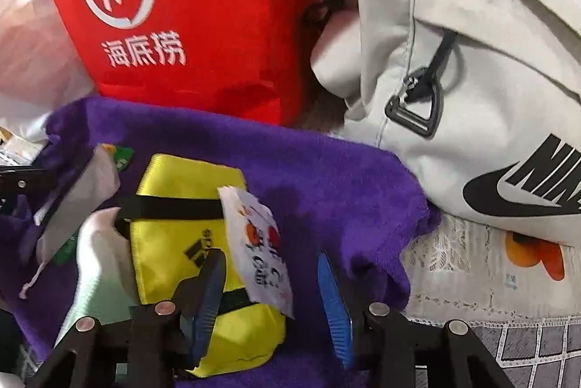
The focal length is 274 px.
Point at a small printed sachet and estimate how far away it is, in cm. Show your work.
Position in the image: (262, 245)
Opposite edges: (241, 190), (269, 306)
Size in the image = sqrt((269 - 241)^2 + (306 - 190)^2) = 119 px
Physical size ≈ 5.8 cm
Distance = focal length * physical size / size in the image = 274 * 5.8 / 119 = 13.4 cm
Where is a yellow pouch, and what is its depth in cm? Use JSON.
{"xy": [187, 240], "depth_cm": 12.1}
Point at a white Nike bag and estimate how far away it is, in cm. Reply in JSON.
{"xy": [488, 85], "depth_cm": 10.3}
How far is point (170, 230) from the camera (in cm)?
11.7
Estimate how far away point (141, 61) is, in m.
0.190
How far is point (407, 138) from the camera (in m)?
0.149
